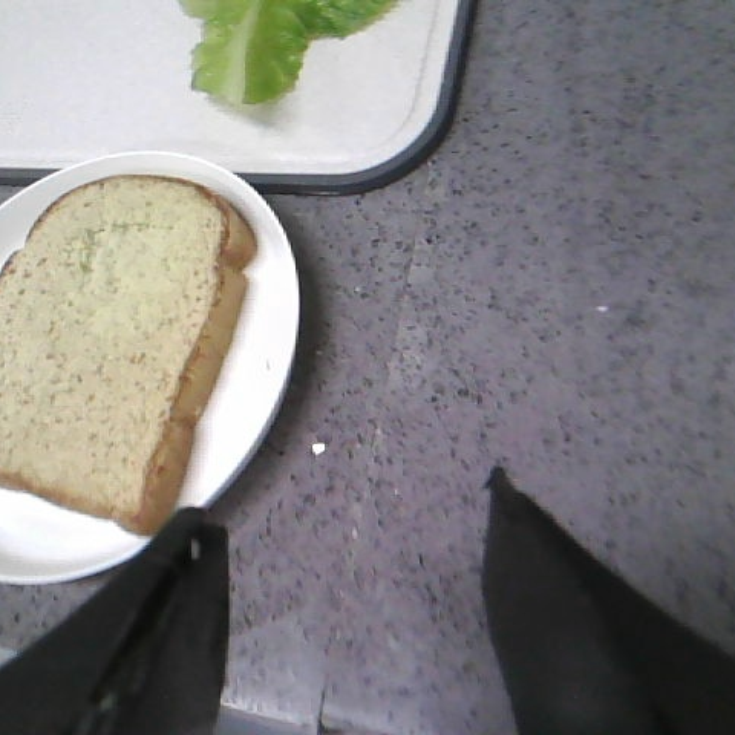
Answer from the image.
How far am I from the lettuce seen at (247, 57), measured at the fingertips (inches)? Answer in JSON.
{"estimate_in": 10.8}
